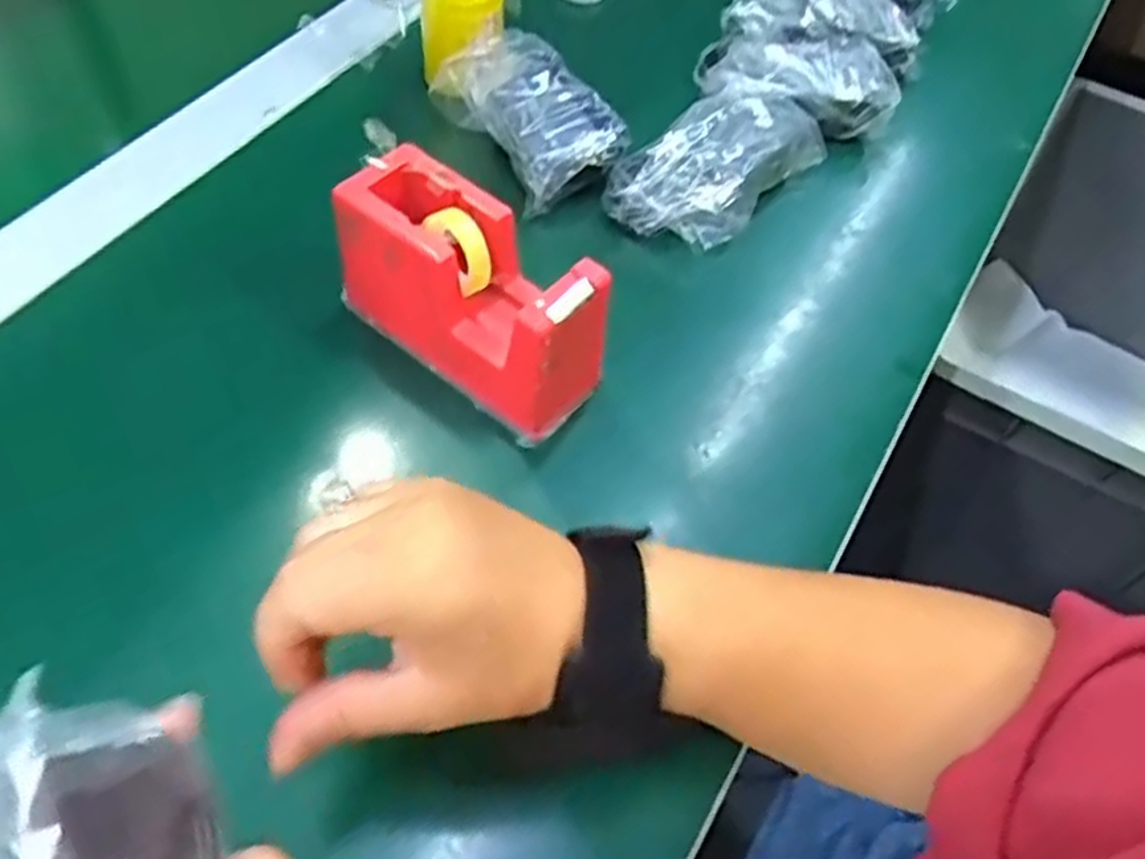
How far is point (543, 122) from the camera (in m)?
0.527
